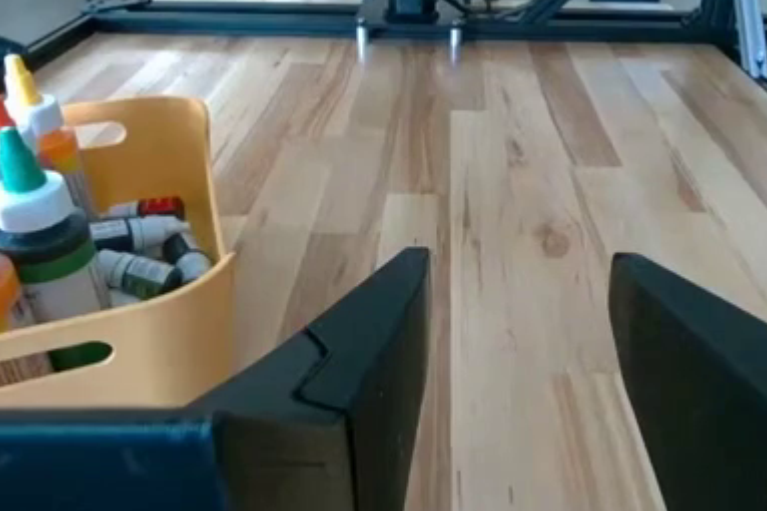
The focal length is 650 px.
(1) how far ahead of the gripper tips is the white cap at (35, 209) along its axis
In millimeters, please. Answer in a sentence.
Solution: To be level with the white cap at (35, 209), the gripper must still advance 141 mm.
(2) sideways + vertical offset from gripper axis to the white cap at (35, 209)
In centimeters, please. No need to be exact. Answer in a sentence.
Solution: Aligning the claw with the white cap at (35, 209) in the gripper frame takes 19 cm left and 5 cm down.
